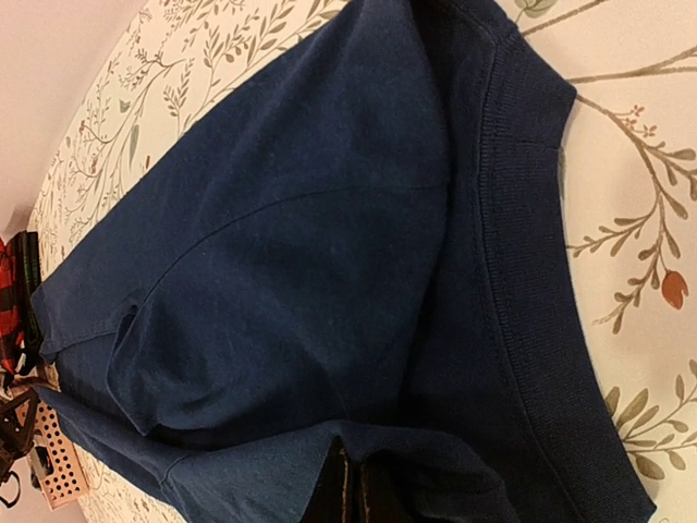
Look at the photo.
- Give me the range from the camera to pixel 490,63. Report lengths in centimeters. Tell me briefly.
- Pixel 490,63 sits 9.3 cm from the camera.
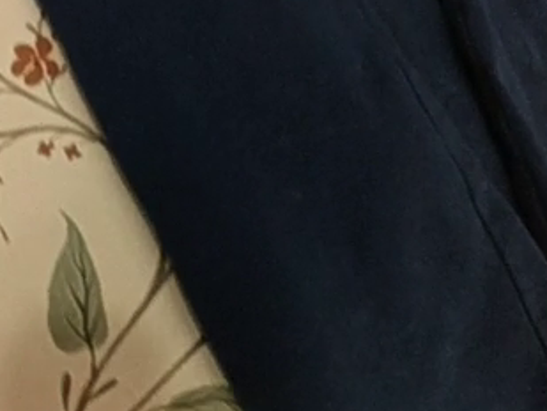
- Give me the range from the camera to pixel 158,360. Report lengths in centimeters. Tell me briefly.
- Pixel 158,360 sits 14.0 cm from the camera.
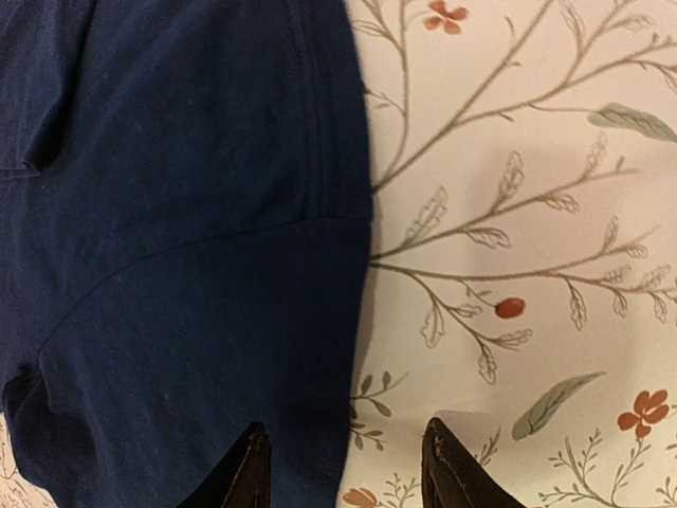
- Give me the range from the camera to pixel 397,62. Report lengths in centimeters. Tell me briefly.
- Pixel 397,62 sits 8.6 cm from the camera.
